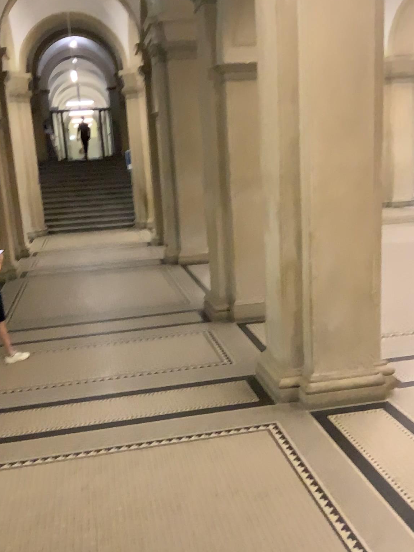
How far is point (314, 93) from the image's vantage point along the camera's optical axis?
177 inches

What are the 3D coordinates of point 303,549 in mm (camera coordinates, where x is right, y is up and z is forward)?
(543, -1536, 3214)

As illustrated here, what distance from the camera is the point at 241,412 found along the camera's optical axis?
4.93 meters

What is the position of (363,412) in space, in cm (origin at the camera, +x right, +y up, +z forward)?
(131, -114, 482)

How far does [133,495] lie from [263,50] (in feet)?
11.7

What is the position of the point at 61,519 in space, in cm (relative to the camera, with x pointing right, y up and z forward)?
(-92, -154, 358)

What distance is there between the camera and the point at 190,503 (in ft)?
12.1

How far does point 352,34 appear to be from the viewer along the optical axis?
4.44 metres

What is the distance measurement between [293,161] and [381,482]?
250 centimetres

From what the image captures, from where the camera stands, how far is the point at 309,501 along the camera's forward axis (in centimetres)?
365

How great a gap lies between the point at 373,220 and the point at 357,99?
987mm

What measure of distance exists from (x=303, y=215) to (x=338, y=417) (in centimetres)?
169

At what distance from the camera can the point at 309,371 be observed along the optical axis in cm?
499

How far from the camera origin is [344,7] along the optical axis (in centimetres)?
438

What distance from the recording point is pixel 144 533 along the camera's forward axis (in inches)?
134

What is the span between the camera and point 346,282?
193 inches

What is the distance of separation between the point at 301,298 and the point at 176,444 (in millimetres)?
1579

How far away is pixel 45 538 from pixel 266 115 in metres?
3.55
